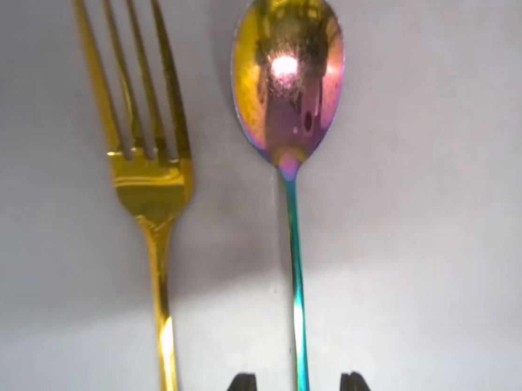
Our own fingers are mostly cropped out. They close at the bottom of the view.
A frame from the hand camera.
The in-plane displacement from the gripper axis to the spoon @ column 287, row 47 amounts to 5 mm left and 85 mm up.
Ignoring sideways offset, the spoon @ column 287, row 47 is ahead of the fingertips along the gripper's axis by 45 mm.
